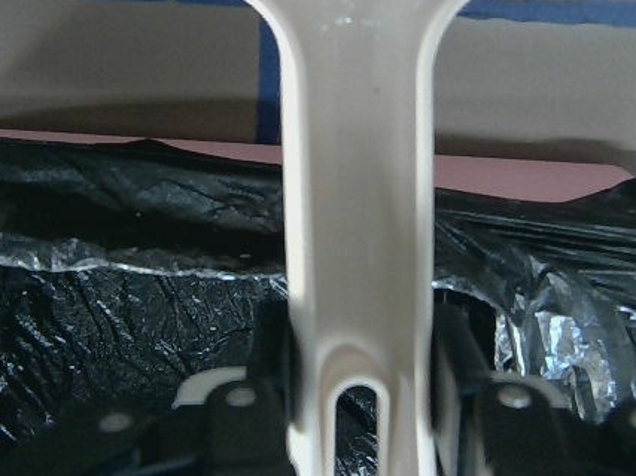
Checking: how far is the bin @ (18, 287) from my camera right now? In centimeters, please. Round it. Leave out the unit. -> 29
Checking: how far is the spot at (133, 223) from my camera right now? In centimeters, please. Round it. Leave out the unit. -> 20
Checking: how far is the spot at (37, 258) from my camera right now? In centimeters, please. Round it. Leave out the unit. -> 19
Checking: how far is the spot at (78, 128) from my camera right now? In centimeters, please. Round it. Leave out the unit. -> 26
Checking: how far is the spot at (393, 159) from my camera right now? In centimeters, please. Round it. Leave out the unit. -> 14
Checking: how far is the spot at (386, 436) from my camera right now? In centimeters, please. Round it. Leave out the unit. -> 15
